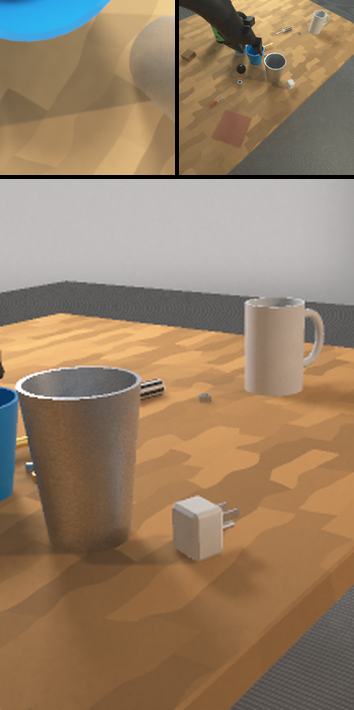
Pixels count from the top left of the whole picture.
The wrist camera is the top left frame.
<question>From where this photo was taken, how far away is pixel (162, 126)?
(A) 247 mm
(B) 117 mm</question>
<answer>A</answer>
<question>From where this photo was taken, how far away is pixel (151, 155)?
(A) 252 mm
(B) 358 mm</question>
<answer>A</answer>
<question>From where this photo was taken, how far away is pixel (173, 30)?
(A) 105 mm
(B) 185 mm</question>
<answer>B</answer>
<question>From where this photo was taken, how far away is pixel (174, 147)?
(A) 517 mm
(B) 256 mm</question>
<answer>B</answer>
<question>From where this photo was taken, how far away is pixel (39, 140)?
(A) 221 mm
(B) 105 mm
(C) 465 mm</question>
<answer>A</answer>
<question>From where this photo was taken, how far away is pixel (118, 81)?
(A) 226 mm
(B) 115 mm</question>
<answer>A</answer>
